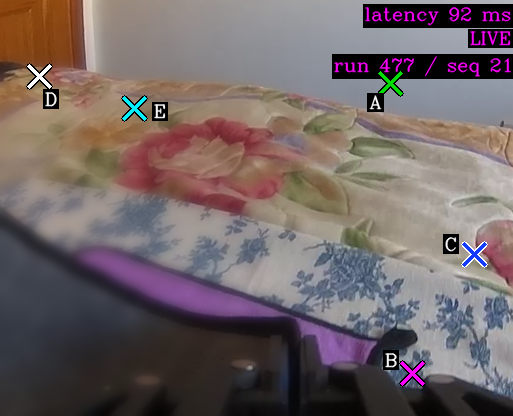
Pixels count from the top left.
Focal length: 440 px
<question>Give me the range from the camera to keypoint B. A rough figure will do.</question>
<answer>27 cm</answer>
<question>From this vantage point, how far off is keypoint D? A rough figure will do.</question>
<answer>89 cm</answer>
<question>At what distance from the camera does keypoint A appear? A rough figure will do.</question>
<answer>142 cm</answer>
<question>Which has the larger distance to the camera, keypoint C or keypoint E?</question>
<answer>keypoint E</answer>
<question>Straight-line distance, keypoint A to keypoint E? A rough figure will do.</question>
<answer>95 cm</answer>
